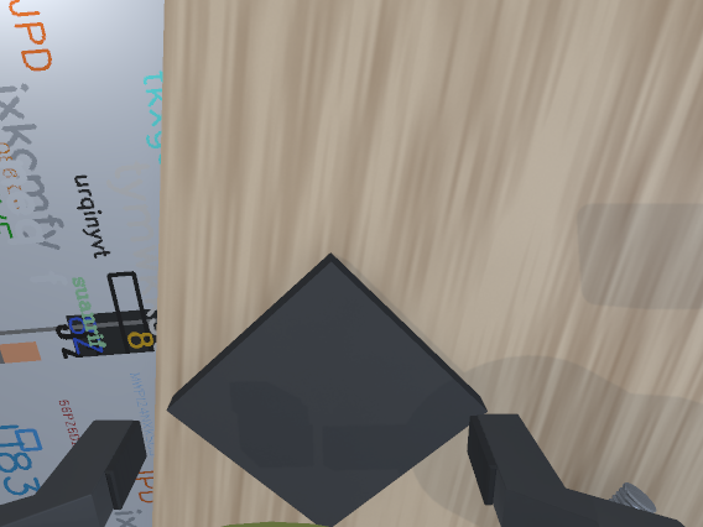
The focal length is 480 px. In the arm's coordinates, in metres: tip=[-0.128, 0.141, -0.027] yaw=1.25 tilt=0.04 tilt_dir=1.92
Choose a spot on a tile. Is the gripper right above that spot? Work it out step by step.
Tile: at (327, 396)
Going straight down, the gripper lands at: (309, 351)
Offset right in the image ≈ 0.006 m
Offset up in the image ≈ -0.017 m
Image right, in the arm's axes = (cos(yaw), sin(yaw)) = (cos(1.25), sin(1.25)) = (0.315, 0.949)
Image up, in the arm's axes = (-sin(yaw), cos(yaw)) = (-0.949, 0.315)
Move = offset right · image right + offset up · image up = 0.006 · (0.315, 0.949) + (-0.017) · (-0.949, 0.315) = (0.018, 0.000) m
New position = tip + move = (-0.128, 0.141) + (0.018, 0.000) = (-0.110, 0.141) m
Length of the move = √(0.018² + 0.000²) = 0.018 m
Lined up (within 0.02 m)? 0.018 < 0.02, so yes
